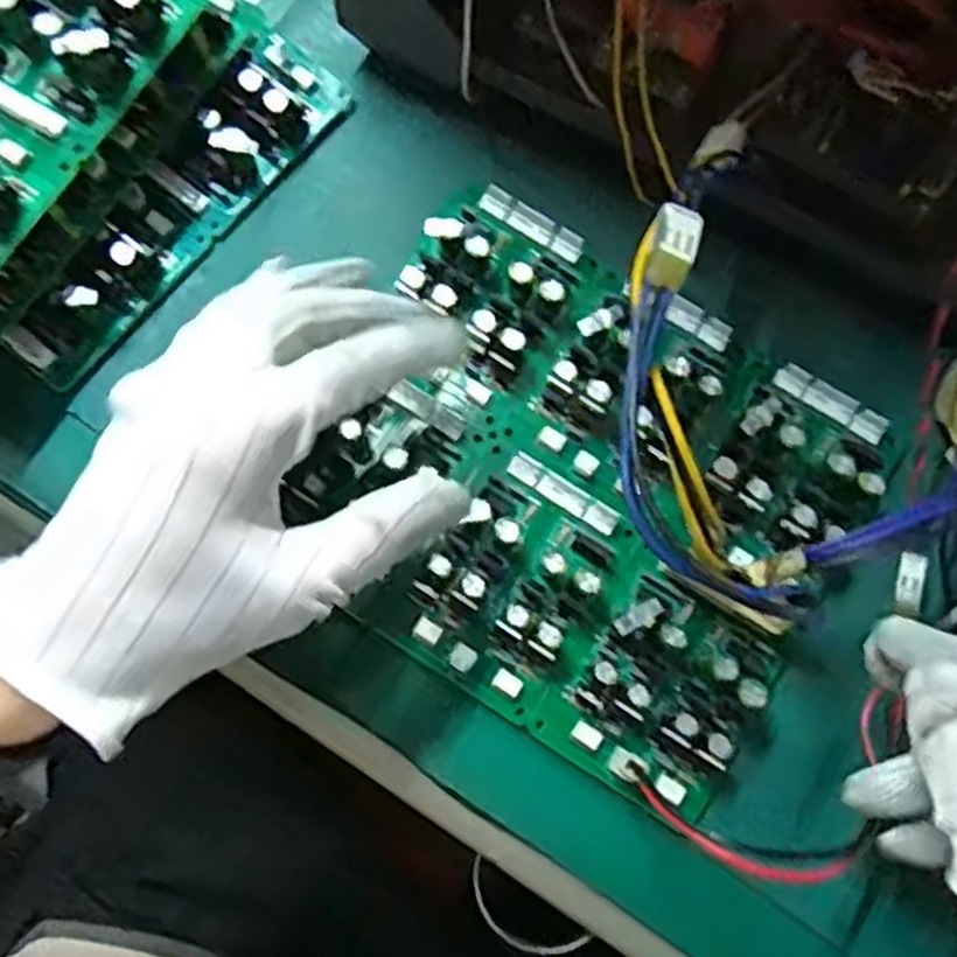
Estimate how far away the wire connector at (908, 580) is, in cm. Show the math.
Opposite edges: (915, 553), (904, 614)
Real size: about 2.3 cm
Size in the image = sqrt((915 - 904)^2 + (614 - 553)^2) = 62 px
Focal length: about 880 px
Depth = focal length * real size / size in the image = 880 * 2.3 / 62 = 32.6 cm
